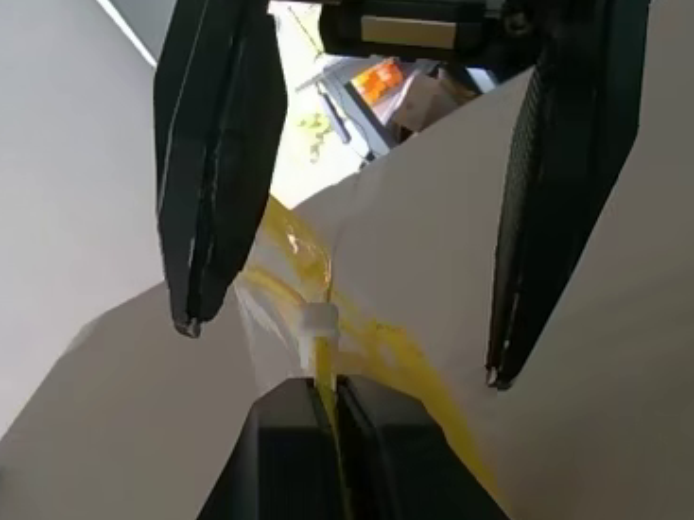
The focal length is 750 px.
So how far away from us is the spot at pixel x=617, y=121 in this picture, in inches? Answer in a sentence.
The spot at pixel x=617, y=121 is at a depth of 5.0 in.
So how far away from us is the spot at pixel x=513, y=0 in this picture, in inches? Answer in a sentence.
The spot at pixel x=513, y=0 is at a depth of 5.8 in.
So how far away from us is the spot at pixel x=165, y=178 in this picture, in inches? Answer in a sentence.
The spot at pixel x=165, y=178 is at a depth of 4.9 in.
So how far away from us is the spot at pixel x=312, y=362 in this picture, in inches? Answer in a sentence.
The spot at pixel x=312, y=362 is at a depth of 4.0 in.
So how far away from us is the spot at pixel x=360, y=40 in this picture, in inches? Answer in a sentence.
The spot at pixel x=360, y=40 is at a depth of 6.3 in.
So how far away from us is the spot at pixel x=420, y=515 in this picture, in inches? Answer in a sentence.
The spot at pixel x=420, y=515 is at a depth of 2.6 in.
